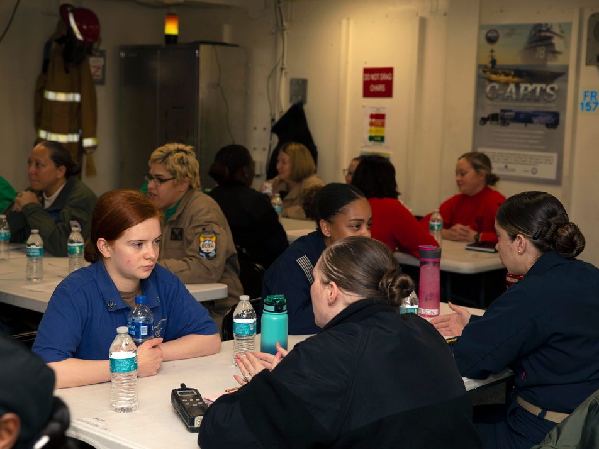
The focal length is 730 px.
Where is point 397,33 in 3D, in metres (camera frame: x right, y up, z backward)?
(0.89, 1.73, -6.60)

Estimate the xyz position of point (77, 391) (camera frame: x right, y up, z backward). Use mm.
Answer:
(-650, -488, -2147)

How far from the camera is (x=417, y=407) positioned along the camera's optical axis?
64.2 inches

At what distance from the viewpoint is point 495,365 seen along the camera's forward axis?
7.59ft

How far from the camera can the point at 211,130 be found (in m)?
7.13

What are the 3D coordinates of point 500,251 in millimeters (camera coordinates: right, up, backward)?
(708, -96, -2575)

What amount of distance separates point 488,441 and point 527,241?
675 mm

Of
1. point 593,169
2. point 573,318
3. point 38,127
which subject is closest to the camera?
point 573,318

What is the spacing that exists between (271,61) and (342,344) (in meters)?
6.27

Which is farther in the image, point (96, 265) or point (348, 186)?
point (348, 186)

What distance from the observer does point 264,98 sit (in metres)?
7.64

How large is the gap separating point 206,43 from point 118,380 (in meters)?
5.39

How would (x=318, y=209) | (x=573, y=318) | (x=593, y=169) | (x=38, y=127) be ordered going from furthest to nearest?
(x=38, y=127), (x=593, y=169), (x=318, y=209), (x=573, y=318)

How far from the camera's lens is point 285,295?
2.92 metres

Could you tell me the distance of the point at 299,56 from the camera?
7418 mm

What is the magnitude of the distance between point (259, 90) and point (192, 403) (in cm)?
594

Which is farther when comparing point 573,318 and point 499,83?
point 499,83

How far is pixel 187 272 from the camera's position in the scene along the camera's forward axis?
361 cm

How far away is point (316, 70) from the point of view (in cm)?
728

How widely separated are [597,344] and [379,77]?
4793 mm

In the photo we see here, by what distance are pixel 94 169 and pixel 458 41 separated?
3.59 meters

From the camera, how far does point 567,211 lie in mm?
5642

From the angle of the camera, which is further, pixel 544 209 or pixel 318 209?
pixel 318 209
